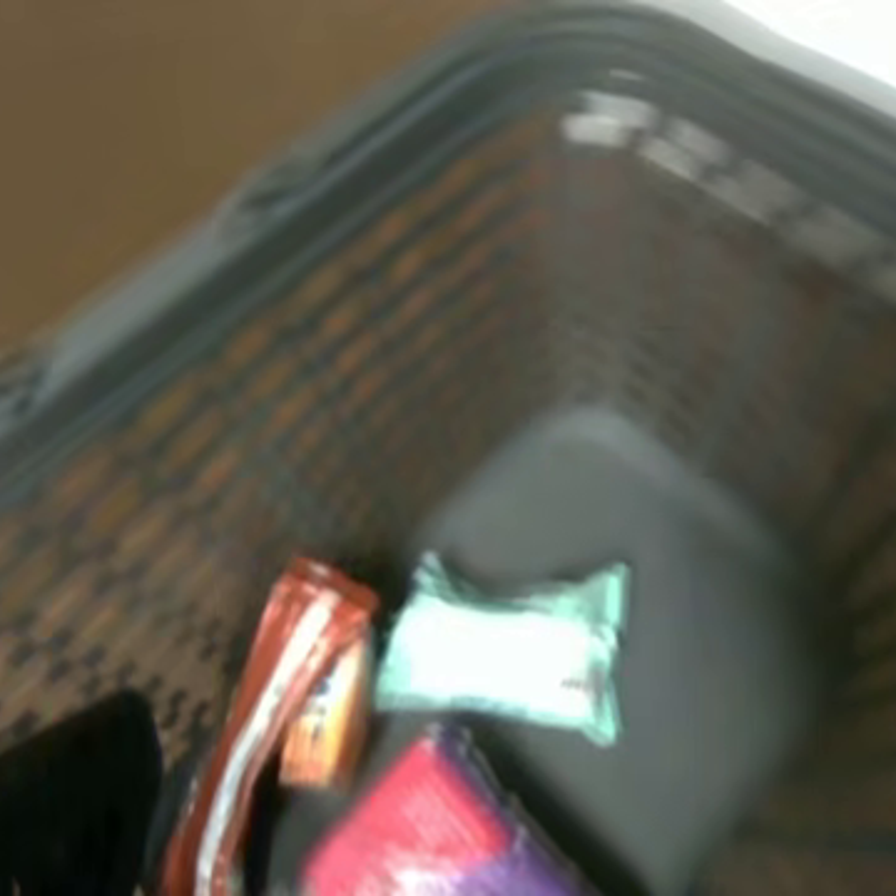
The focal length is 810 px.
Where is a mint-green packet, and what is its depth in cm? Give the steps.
Position in the image: (506, 655)
Edges: (392, 639), (615, 654)
Size in the image = sqrt((615 - 392)^2 + (654 - 639)^2) = 224 px
Actual size: about 11.2 cm
Depth = focal length * actual size / size in the image = 810 * 11.2 / 224 = 40.5 cm
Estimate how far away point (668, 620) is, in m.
0.438
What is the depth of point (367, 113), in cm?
25.2
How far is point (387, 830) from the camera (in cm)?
35.8
